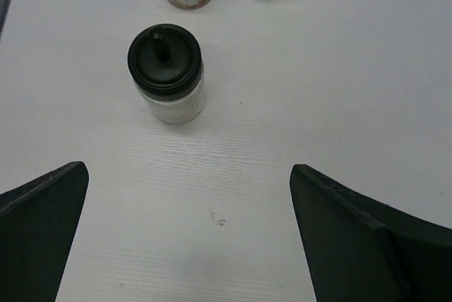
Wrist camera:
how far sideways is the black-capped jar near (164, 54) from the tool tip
Left by 23 millimetres
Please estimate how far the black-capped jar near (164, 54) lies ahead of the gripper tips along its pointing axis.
133 millimetres
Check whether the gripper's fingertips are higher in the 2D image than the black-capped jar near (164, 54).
No
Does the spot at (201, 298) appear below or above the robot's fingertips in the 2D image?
Below
